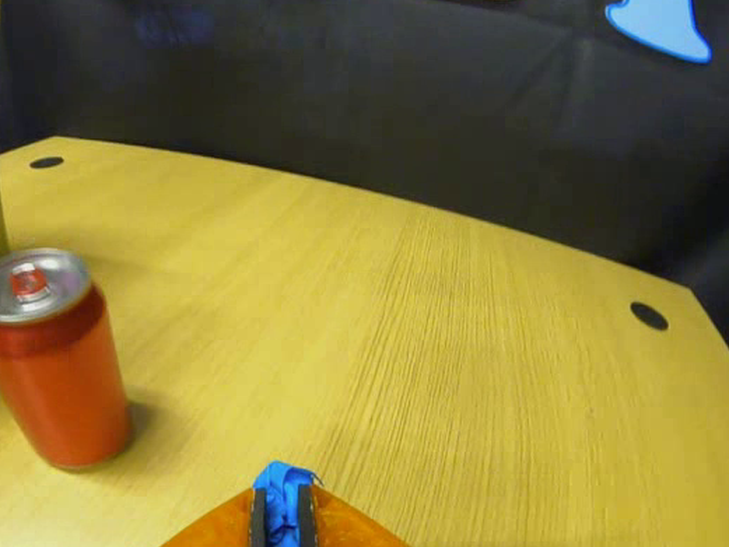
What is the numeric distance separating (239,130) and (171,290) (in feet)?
1.268

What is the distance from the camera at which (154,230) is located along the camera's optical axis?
398mm

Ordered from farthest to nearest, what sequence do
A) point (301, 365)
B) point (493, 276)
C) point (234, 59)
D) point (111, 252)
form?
point (234, 59)
point (493, 276)
point (111, 252)
point (301, 365)

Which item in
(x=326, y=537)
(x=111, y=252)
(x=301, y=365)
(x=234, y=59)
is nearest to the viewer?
(x=326, y=537)

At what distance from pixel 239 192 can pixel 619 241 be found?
20.42 inches

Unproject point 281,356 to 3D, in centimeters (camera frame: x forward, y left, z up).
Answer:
(27.6, 5.2, -6.0)

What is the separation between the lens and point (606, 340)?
0.363 metres

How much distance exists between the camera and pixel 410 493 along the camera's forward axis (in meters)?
0.200

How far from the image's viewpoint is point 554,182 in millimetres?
537

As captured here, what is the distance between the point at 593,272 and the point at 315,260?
0.347 m

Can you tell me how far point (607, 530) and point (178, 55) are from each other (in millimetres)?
773

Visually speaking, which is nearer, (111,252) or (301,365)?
(301,365)

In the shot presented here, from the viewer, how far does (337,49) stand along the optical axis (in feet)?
1.672

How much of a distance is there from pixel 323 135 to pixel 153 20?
13.85 inches

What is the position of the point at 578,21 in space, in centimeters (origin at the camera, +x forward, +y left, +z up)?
(41.7, -28.7, 35.4)

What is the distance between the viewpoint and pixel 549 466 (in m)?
0.228

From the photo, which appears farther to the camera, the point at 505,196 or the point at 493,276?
the point at 505,196

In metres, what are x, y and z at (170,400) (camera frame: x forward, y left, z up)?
(0.222, 0.107, -0.081)

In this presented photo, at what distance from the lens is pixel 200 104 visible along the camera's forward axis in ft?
1.937

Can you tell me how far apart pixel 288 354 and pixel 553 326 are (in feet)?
0.774

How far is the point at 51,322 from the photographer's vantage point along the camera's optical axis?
126 millimetres

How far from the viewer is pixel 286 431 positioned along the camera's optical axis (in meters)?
0.222

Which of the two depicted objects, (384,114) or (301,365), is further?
(384,114)
